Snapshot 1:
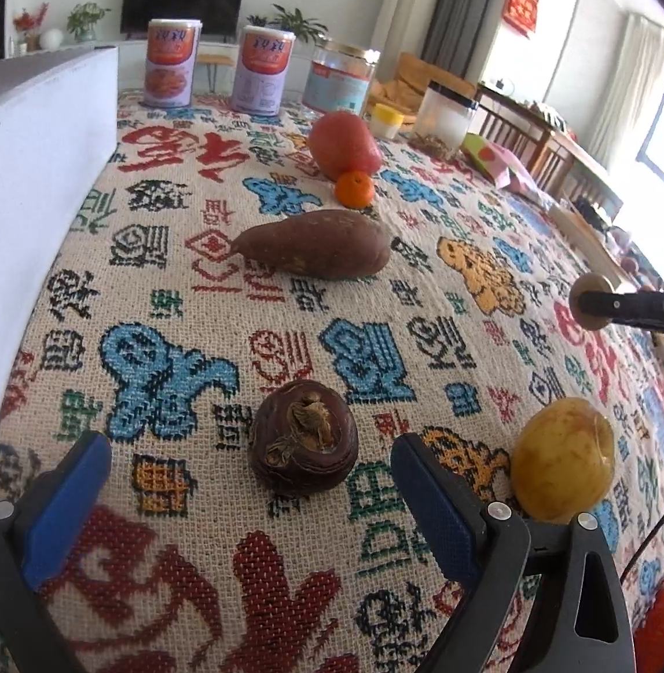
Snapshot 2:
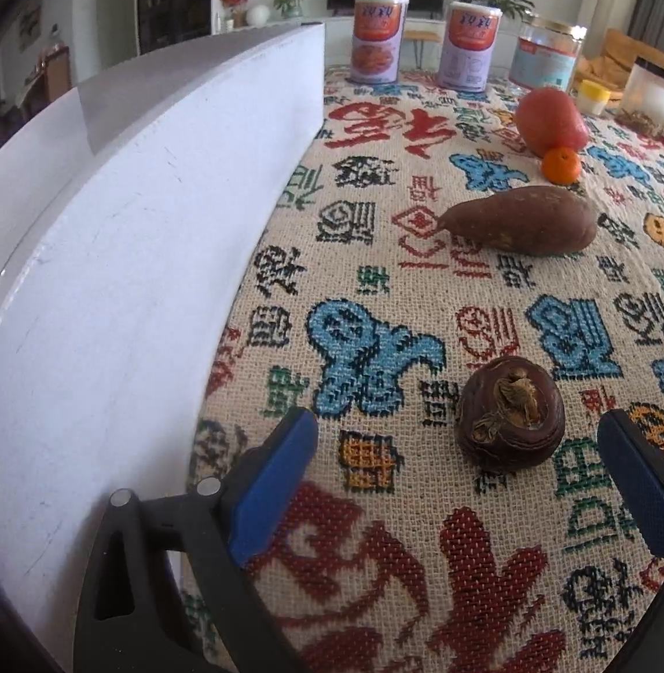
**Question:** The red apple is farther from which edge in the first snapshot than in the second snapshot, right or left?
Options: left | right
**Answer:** right

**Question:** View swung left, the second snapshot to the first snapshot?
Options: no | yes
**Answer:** no

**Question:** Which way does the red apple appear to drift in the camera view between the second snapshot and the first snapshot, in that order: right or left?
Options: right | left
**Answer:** left

